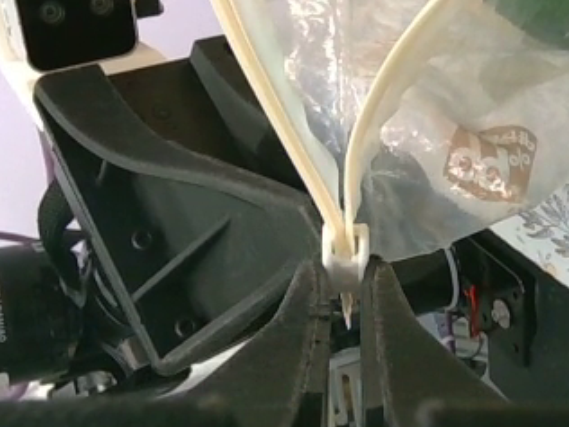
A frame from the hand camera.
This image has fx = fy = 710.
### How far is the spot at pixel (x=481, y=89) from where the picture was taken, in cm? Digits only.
15.2

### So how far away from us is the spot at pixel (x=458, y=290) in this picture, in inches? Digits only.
19.6

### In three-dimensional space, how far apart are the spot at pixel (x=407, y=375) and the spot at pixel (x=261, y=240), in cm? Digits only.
9.7

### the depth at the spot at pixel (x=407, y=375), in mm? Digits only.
86

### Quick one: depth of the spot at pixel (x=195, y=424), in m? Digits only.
0.036

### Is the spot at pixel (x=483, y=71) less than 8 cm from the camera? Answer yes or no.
no

